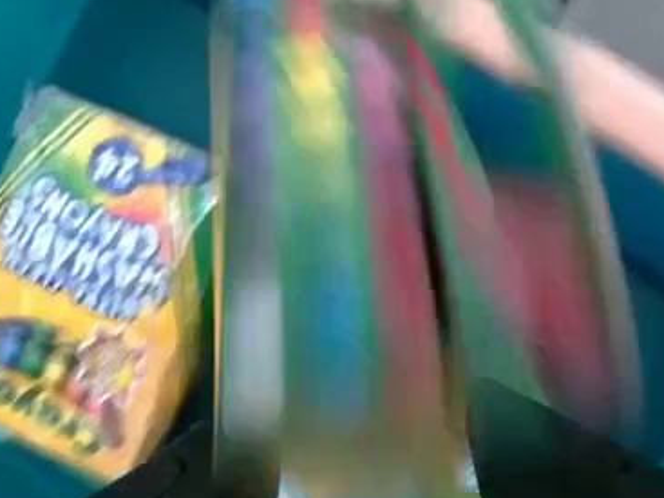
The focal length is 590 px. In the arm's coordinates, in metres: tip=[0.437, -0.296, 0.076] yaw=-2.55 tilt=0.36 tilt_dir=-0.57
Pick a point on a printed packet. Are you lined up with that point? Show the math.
Printed packet: at (60, 354)
Where the gripper would land: (378, 394)
Gap right in the image ~ -0.094 m
Gap up in the image ~ 0.002 m
Image right, in the arm's axes = (cos(yaw), sin(yaw)) = (cos(-2.55), sin(-2.55)) = (-0.830, -0.558)
Image up, in the arm's axes = (-sin(yaw), cos(yaw)) = (0.558, -0.830)
Move = gap right * image right + gap up * image up = -0.094 * (-0.830, -0.558) + 0.002 * (0.558, -0.830) = (0.079, 0.051) m
New position = tip + move = (0.437, -0.296) + (0.079, 0.051) = (0.516, -0.245) m
Distance to move = sqrt(0.079**2 + 0.051**2) = 0.094 m
Lined up (within 0.02 m)? 0.094 >= 0.02, so no
